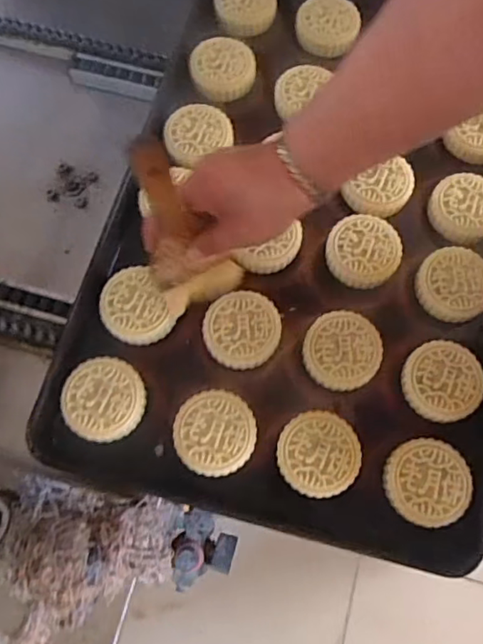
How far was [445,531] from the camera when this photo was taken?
47.1cm

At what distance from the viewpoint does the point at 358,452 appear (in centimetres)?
48.5

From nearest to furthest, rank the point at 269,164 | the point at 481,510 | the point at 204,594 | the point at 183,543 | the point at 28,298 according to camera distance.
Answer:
the point at 269,164 → the point at 481,510 → the point at 28,298 → the point at 183,543 → the point at 204,594

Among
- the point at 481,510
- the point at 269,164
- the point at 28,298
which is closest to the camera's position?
the point at 269,164

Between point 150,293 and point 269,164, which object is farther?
point 150,293

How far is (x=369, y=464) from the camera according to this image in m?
0.503

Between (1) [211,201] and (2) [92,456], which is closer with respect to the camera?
(1) [211,201]

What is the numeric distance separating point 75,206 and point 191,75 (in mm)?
196

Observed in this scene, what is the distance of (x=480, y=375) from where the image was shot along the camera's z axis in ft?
1.635

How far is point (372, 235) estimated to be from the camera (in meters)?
0.538

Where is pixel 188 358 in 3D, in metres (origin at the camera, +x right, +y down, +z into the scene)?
(-0.050, 0.035, 0.531)

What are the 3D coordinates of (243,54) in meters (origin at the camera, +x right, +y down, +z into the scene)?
(0.002, -0.298, 0.603)

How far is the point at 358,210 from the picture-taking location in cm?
55.7

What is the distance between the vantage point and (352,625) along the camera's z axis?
110.4 centimetres

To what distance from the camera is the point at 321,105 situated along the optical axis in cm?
37.1

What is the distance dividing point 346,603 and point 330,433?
78.3 cm

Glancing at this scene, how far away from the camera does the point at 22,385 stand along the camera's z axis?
1.955 feet

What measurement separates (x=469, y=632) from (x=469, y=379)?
840mm

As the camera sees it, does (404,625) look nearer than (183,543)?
No

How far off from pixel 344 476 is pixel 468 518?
11.2 centimetres

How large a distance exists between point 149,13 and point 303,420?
539mm

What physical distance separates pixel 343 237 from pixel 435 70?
0.223m

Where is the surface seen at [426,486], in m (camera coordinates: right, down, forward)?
(0.157, 0.139, 0.473)
